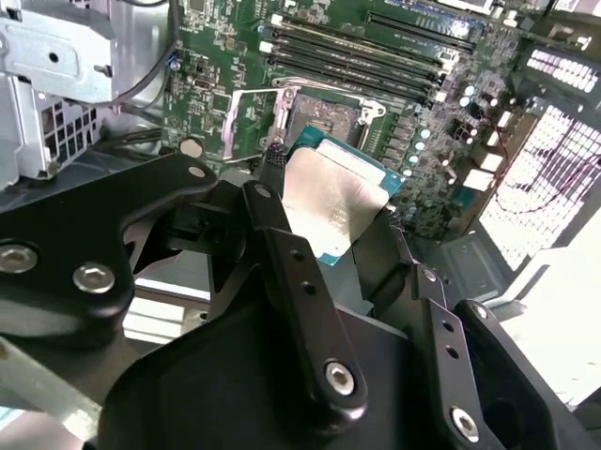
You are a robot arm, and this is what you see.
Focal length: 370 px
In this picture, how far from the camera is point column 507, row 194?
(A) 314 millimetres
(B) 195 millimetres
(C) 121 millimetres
A
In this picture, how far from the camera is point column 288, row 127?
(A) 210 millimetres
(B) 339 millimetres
B
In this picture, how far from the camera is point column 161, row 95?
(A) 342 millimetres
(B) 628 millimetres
A
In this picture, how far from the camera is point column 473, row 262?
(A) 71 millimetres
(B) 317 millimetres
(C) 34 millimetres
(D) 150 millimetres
B
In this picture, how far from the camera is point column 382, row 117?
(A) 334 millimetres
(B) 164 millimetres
A
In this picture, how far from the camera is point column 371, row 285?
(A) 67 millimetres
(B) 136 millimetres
B
